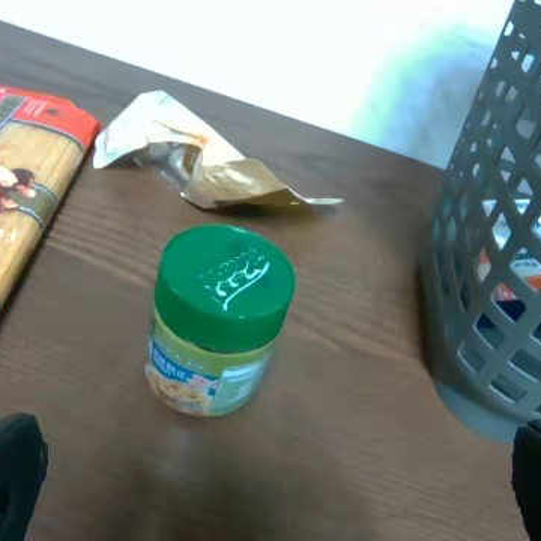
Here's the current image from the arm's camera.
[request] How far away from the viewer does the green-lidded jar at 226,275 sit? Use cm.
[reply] Somewhere near 22.7 cm.
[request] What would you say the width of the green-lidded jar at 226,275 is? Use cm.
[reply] About 5.9 cm, judging by the image.
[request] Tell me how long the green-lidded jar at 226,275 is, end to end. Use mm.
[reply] Best guess, 99 mm.
